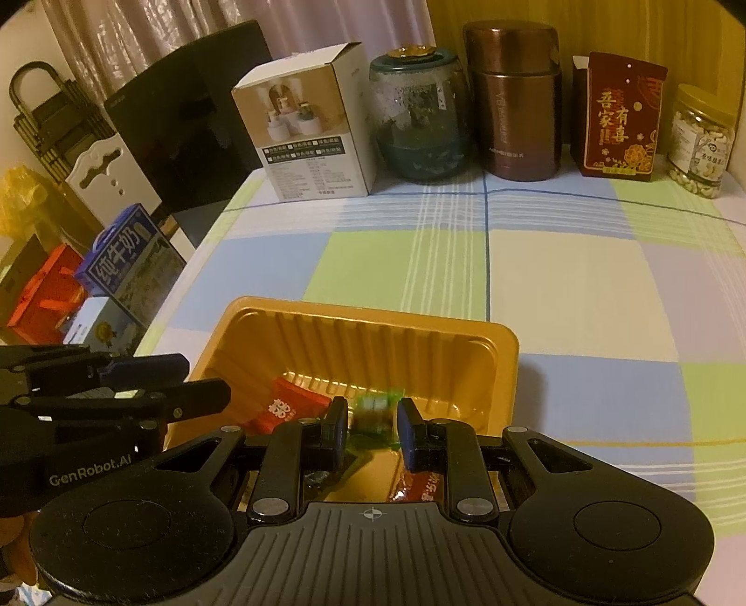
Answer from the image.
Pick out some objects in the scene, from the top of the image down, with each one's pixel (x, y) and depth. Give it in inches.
- brown metal thermos: [514, 70], 10.7 in
- glass jar: [421, 114], 13.2 in
- white cardboard box: [305, 116], 13.2 in
- black monitor: [179, 119], 21.3 in
- blue milk carton box: [131, 263], 25.9 in
- yellow plastic tray: [464, 370], 8.5 in
- red snack packet: [290, 401], 9.7 in
- red snack packet: [424, 486], 7.8 in

